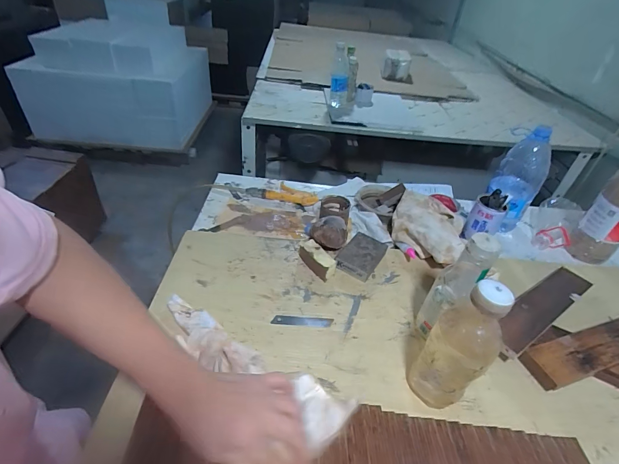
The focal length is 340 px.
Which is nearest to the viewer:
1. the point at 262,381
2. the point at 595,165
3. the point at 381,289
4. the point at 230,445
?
the point at 230,445

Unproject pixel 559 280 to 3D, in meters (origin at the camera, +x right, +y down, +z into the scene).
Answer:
(0.492, 0.096, 0.668)

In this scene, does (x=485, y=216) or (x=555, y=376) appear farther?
(x=485, y=216)

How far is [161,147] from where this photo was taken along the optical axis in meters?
2.52

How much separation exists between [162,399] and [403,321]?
1.299 ft

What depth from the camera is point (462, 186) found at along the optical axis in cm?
167.2

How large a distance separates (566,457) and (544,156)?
0.58 m

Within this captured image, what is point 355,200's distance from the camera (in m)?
0.85

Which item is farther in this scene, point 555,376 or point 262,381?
point 555,376

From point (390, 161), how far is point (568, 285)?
114.4cm

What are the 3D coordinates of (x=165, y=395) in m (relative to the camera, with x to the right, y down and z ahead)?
(-0.140, 0.159, 0.330)

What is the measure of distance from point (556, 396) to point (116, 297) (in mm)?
609

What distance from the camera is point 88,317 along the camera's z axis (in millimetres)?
318

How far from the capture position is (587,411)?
1.606ft

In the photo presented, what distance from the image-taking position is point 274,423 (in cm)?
32.8

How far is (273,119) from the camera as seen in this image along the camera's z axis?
1.20 metres

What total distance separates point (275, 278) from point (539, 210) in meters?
0.74

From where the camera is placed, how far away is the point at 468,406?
48.1 cm

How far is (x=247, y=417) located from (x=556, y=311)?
1.845ft

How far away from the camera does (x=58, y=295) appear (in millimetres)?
312

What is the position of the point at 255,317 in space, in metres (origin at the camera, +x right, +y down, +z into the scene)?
(-0.089, 0.140, 0.558)

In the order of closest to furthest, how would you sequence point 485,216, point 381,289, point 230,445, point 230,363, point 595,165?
point 230,445
point 230,363
point 381,289
point 485,216
point 595,165

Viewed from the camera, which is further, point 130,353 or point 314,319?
point 314,319
